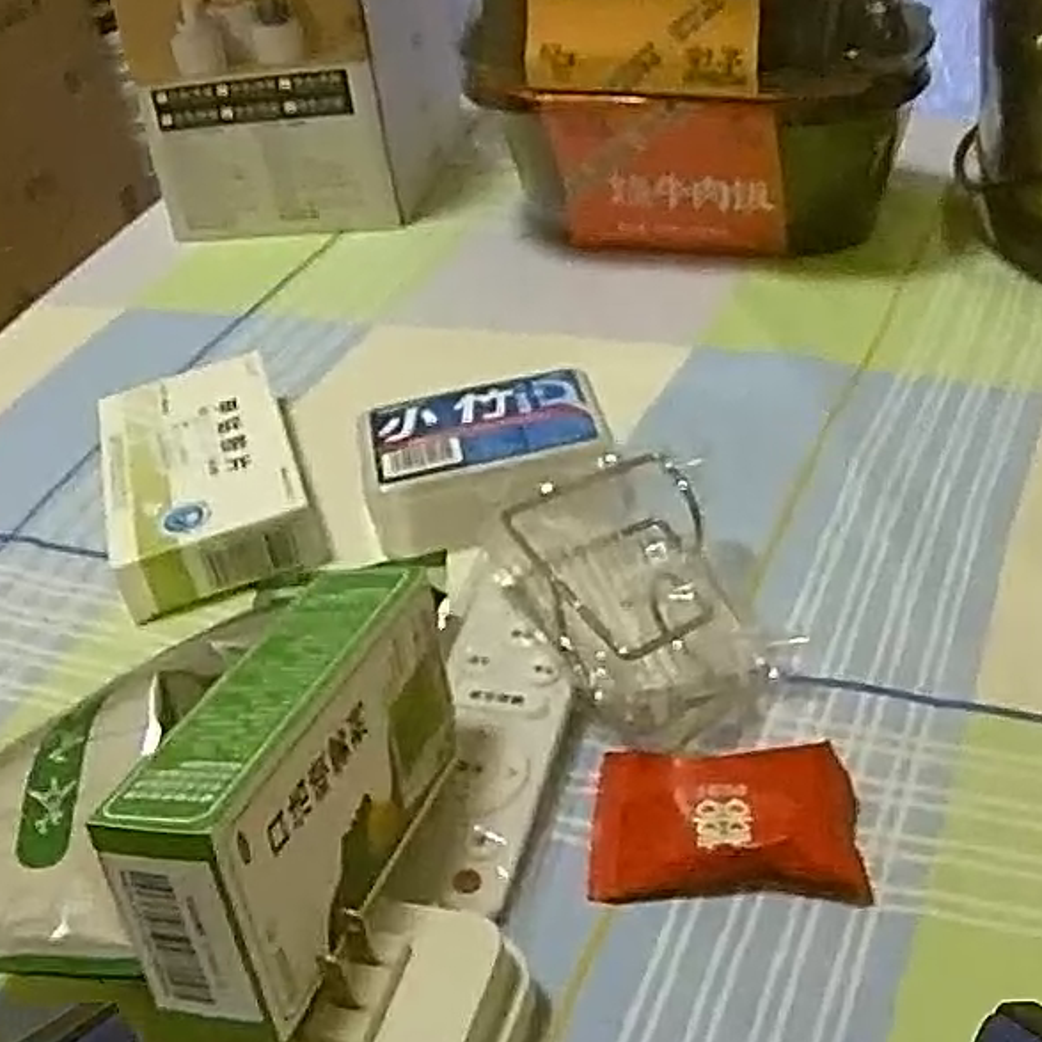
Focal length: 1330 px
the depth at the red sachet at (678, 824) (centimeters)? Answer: 33 centimeters
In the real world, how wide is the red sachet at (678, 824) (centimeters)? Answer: 3 centimeters
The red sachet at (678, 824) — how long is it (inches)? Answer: 3 inches
